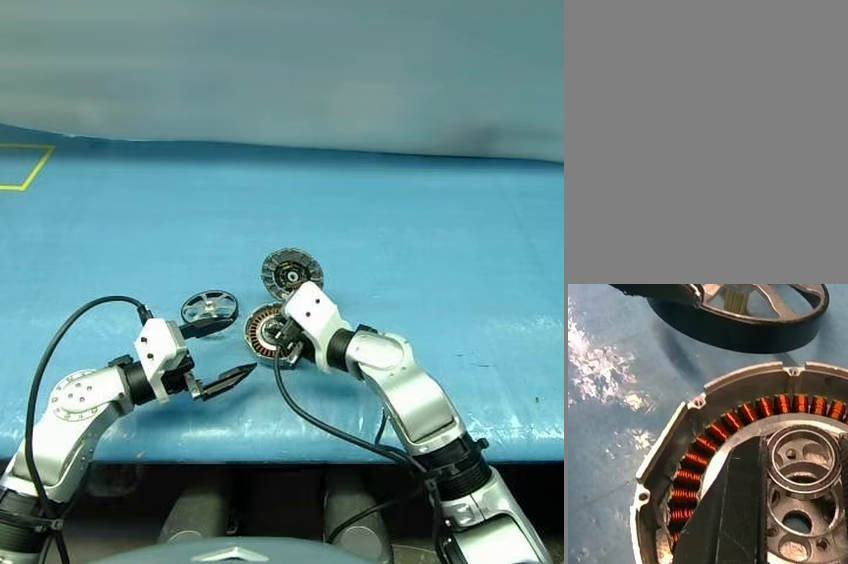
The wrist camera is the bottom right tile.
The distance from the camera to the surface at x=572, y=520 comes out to 6 inches.
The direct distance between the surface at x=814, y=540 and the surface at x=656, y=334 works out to 5 inches.
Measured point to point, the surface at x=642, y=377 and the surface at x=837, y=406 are 4 inches apart.
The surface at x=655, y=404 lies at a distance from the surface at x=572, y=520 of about 2 inches.
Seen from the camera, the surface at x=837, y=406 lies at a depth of 5 inches.
